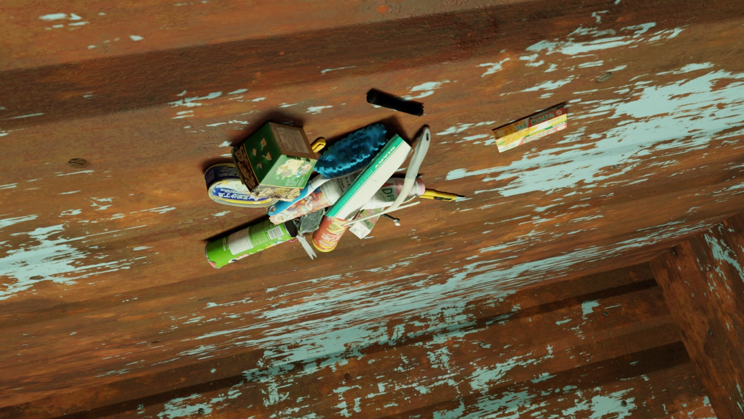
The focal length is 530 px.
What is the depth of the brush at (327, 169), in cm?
108.2
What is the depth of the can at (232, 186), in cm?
105.3
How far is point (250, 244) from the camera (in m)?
1.30
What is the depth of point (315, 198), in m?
1.14
